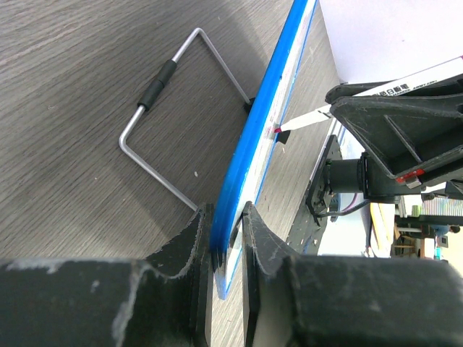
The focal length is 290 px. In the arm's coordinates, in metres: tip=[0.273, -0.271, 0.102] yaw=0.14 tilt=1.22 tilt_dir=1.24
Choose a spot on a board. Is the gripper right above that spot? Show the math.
Board: at (244, 176)
Spot straight below the gripper: (127, 209)
Gap right in the picture ≈ -0.036 m (measured in the arm's xy plane; from this camera angle, the point appears right of the landing spot)
Gap up in the picture ≈ 0.011 m
Picture right, in the arm's axes = (cos(yaw), sin(yaw)) = (cos(0.14), sin(0.14)) = (0.990, 0.140)
Picture up, in the arm's axes = (-sin(yaw), cos(yaw)) = (-0.140, 0.990)
Move = gap right · picture right + gap up · picture up = -0.036 · (0.990, 0.140) + 0.011 · (-0.140, 0.990) = (-0.037, 0.006) m
Target = tip + move = (0.273, -0.271) + (-0.037, 0.006) = (0.236, -0.265) m
Distance to move = √((-0.037)² + 0.006²) = 0.037 m
Lined up (within 0.02 m)? 0.037 ≥ 0.02, so no
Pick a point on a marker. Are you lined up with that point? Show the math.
Marker: at (449, 69)
Spot straight below the gripper: (127, 209)
Gap right in the picture ≈ 0.110 m
Gap up in the picture ≈ 0.091 m
Picture right, in the arm's axes = (cos(yaw), sin(yaw)) = (cos(0.14), sin(0.14)) = (0.990, 0.140)
Picture up, in the arm's axes = (-sin(yaw), cos(yaw)) = (-0.140, 0.990)
Move = gap right · picture right + gap up · picture up = 0.110 · (0.990, 0.140) + 0.091 · (-0.140, 0.990) = (0.096, 0.105) m
Target = tip + move = (0.273, -0.271) + (0.096, 0.105) = (0.369, -0.166) m
Distance to move = √(0.096² + 0.105²) = 0.142 m
Lined up (within 0.02 m)? 0.142 ≥ 0.02, so no
